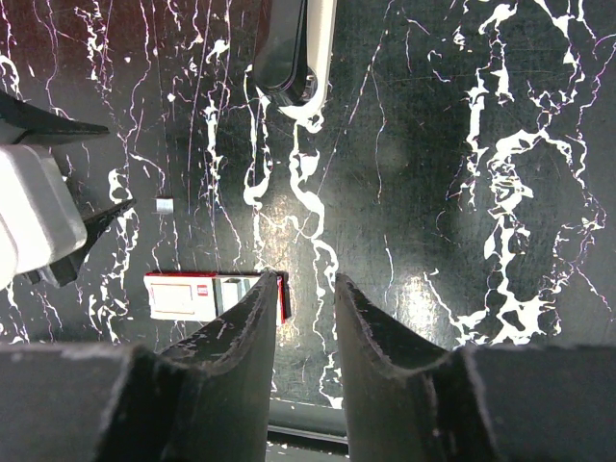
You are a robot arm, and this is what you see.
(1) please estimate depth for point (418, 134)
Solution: Estimated at 9.9 in.
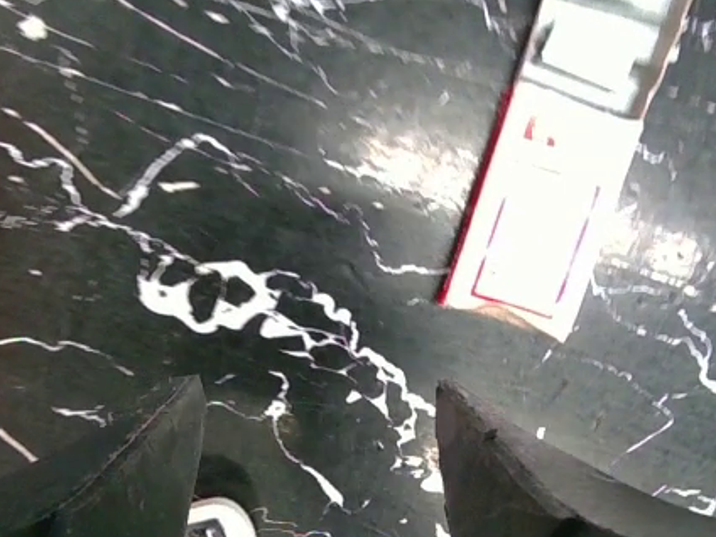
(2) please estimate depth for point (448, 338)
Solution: Estimated at 8.3 in.
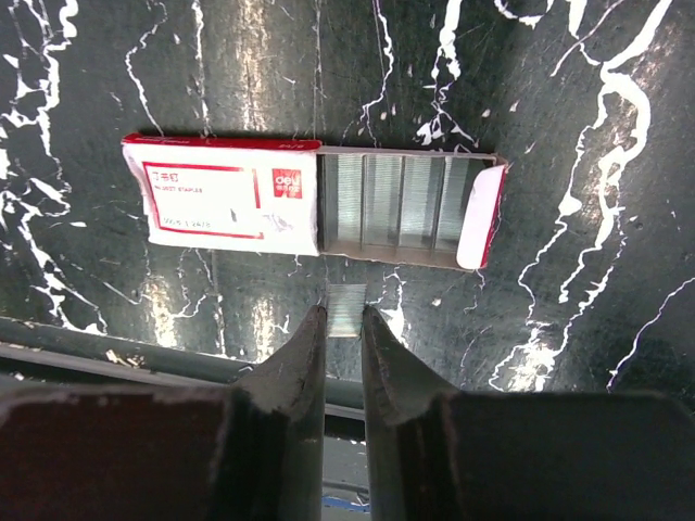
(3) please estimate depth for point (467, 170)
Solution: Estimated at 5.5 in.
